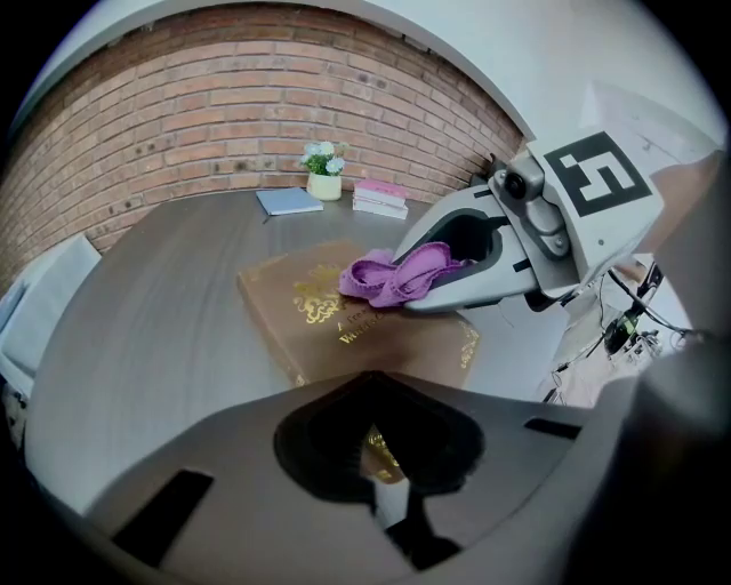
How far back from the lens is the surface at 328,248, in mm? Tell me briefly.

The depth of the surface at 328,248 is 217 mm.

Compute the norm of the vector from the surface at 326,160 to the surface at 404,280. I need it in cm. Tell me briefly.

The distance separating the surface at 326,160 and the surface at 404,280 is roughly 48.7 cm.

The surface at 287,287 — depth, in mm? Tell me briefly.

The camera is separated from the surface at 287,287 by 154 mm.

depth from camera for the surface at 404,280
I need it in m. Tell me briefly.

The surface at 404,280 lies at roughly 0.117 m from the camera.

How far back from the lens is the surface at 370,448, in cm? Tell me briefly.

Measured from the camera, the surface at 370,448 is 9.7 cm away.

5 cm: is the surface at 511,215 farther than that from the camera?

yes

